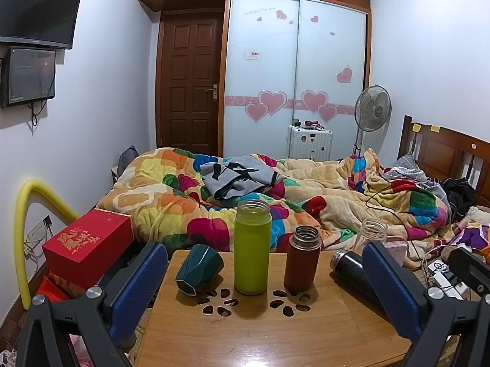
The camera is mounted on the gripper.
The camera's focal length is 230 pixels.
I'm wondering how far the lime green bottle located at 252,220 is from the red box located at 82,252. Roughly is fine.
~44 centimeters
Tell me if the lime green bottle located at 252,220 would slide into a 10 centimeters opening without touching the sides.
yes
What depth would a depth sensor at the camera report for the red box located at 82,252? Roughly is fine.
~41 centimeters
